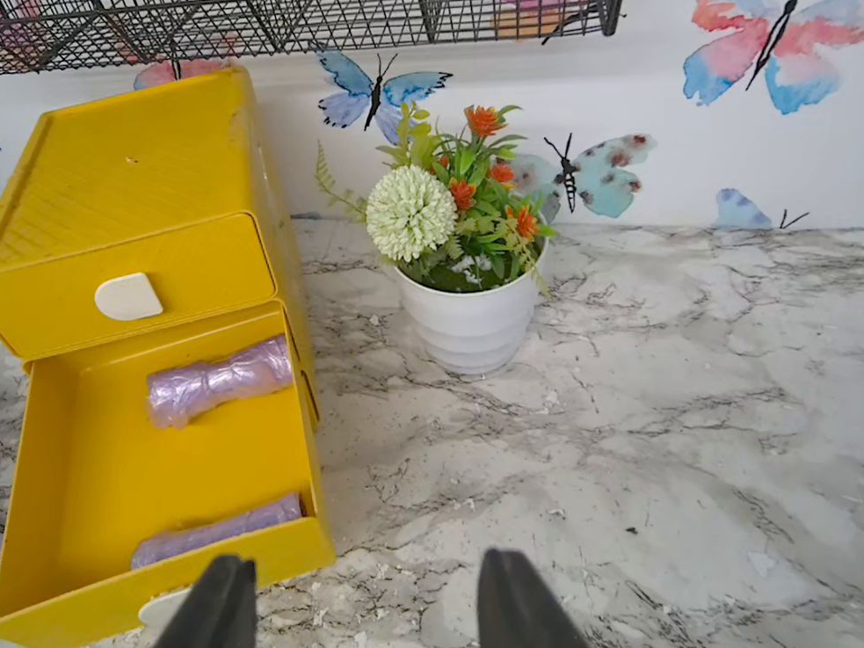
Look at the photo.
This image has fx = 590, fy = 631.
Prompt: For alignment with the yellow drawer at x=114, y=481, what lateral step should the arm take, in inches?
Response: 6.6 in left to line up with the yellow drawer at x=114, y=481.

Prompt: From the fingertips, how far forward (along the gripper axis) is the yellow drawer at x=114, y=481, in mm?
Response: 241 mm ahead.

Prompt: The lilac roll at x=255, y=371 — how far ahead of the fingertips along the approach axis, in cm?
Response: Approximately 27.8 cm.

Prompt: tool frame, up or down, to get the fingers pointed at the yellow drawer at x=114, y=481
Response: For pointing at the yellow drawer at x=114, y=481, the required vertical shift in the gripper frame is down.

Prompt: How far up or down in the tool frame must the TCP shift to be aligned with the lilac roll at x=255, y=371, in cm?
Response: The up/down offset of the lilac roll at x=255, y=371 from the tool axis, in the gripper frame, is 16.8 cm down.

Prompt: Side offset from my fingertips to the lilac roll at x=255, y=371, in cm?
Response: 7.0 cm left, roughly.

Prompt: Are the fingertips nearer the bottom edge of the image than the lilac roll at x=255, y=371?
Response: Yes.

